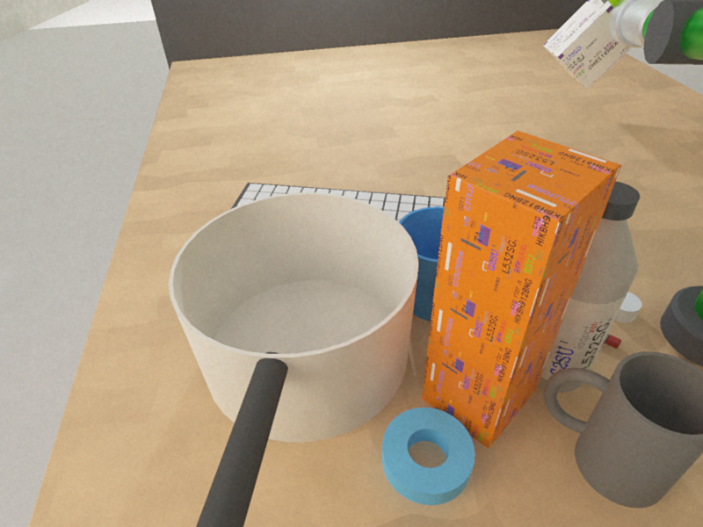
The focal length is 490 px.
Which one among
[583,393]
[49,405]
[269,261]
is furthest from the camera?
[49,405]

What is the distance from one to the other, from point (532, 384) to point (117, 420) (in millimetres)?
353

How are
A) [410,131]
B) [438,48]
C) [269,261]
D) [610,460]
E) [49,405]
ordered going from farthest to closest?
[49,405] → [438,48] → [410,131] → [269,261] → [610,460]

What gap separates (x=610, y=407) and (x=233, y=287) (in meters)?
0.347

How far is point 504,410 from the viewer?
36.6 centimetres

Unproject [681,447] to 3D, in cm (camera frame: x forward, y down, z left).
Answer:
(29.7, 11.2, -20.1)

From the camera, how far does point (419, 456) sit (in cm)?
38.8

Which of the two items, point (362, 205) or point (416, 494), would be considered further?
point (362, 205)

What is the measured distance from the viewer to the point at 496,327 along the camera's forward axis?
1.024 ft

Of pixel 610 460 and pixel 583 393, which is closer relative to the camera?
pixel 610 460

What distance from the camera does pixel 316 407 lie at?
1.203 feet

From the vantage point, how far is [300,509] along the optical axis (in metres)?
0.359

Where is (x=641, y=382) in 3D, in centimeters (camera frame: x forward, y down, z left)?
(35.7, 8.7, -21.3)

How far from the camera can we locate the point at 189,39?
1.088 meters

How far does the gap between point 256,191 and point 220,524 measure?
1.615 ft

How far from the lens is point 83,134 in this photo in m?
2.527

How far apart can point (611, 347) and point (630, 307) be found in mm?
48

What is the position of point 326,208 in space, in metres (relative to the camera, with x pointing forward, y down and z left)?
(0.478, -0.054, 0.025)

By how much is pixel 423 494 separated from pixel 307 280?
26.2 cm

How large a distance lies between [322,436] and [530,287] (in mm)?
217

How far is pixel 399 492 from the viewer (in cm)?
36.5

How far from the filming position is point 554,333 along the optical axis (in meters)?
0.368

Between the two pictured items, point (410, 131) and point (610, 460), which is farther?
point (410, 131)
